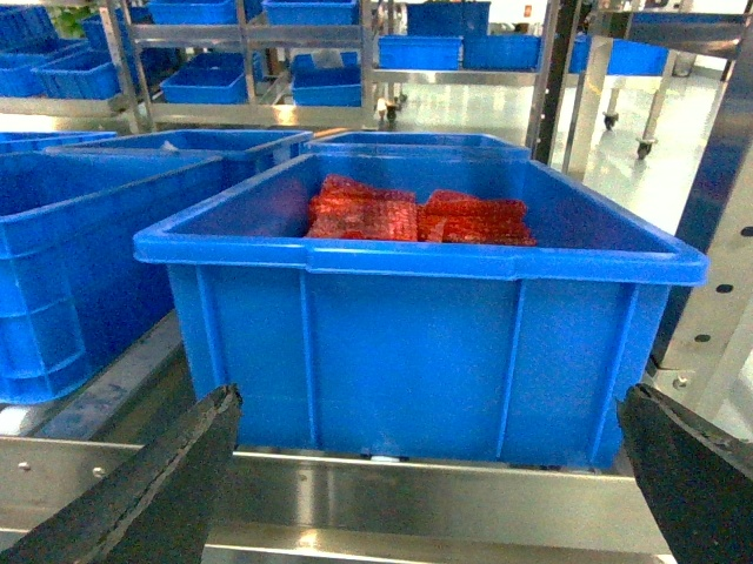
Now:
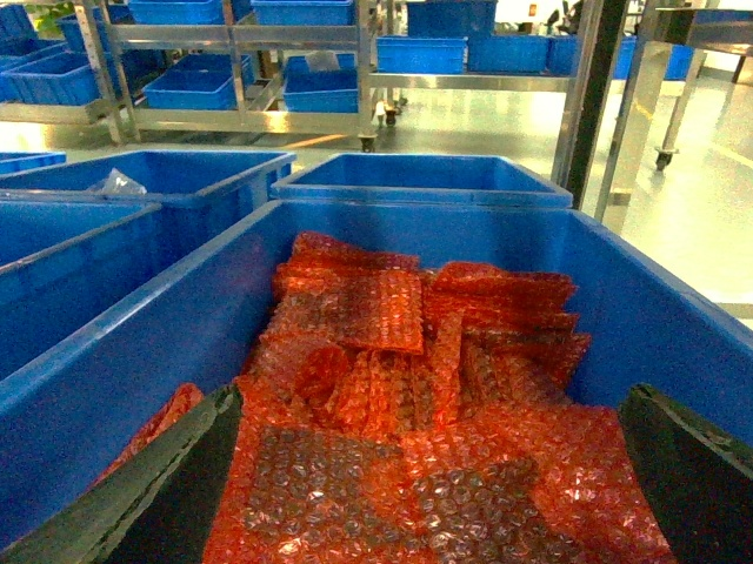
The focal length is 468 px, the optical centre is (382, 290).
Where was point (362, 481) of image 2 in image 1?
hidden
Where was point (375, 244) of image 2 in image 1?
[383, 185]
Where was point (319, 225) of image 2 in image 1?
[341, 170]
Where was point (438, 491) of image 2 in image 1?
hidden
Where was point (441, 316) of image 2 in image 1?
[431, 226]
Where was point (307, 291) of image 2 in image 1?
[335, 213]
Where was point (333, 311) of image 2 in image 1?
[354, 222]
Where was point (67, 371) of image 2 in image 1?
[221, 205]
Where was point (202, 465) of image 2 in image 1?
on the gripper
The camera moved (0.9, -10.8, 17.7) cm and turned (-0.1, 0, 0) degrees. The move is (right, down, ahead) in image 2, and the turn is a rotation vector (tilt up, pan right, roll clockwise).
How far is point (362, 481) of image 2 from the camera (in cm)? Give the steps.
In image 1: hidden, so can't triangulate
Estimated depth ≈ 24.3 cm
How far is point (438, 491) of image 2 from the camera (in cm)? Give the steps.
In image 1: hidden, so can't triangulate
Estimated depth ≈ 23.9 cm
